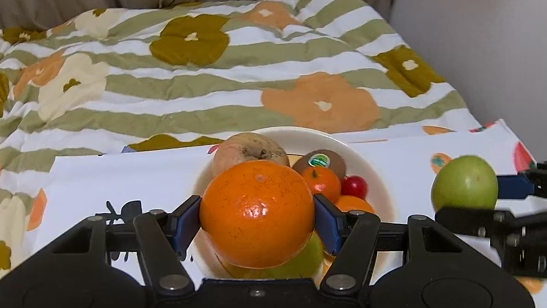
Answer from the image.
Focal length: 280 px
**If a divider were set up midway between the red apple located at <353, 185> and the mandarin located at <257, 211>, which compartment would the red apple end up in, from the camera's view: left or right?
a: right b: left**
a

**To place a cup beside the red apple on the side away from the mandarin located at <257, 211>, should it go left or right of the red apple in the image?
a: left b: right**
b

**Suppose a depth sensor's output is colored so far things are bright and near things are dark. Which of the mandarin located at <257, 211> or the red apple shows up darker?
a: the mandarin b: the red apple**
a

